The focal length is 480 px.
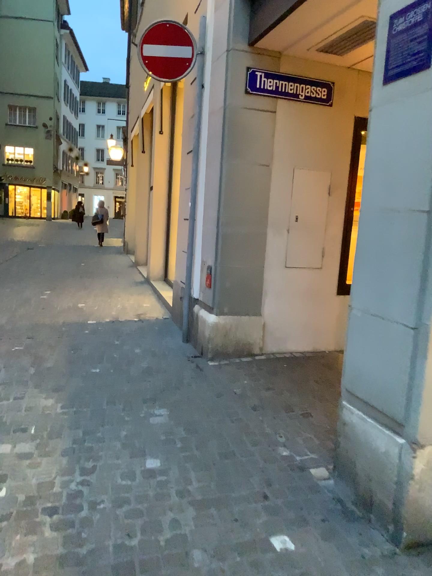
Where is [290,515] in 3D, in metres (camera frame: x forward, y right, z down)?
(2.08, 0.33, 1.02)

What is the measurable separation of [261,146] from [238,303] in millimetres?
1392

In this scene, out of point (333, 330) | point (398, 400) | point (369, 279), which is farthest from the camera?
point (333, 330)

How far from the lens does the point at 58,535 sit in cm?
189

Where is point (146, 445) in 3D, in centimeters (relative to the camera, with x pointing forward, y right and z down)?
(265, -38, 91)

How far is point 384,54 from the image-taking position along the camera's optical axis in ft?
6.49

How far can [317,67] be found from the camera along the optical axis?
4203 mm

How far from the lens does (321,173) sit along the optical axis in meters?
4.38

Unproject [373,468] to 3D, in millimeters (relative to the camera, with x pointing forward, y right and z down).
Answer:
(2033, 674, 793)

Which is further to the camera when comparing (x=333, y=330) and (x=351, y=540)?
(x=333, y=330)

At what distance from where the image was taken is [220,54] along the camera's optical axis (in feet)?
13.0

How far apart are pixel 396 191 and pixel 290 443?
155cm

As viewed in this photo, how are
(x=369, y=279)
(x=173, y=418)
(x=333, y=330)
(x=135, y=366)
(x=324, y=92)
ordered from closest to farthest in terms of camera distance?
1. (x=369, y=279)
2. (x=173, y=418)
3. (x=135, y=366)
4. (x=324, y=92)
5. (x=333, y=330)

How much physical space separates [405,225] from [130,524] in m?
1.65

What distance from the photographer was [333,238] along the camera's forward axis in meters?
4.50

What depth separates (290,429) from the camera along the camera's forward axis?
290 cm

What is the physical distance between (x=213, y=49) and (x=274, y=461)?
3.28 metres

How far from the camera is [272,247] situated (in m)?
4.29

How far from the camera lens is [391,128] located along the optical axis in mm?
1943

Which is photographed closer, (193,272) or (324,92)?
(324,92)

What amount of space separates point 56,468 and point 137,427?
23.2 inches

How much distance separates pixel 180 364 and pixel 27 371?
1226 mm

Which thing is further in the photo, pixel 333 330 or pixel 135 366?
pixel 333 330
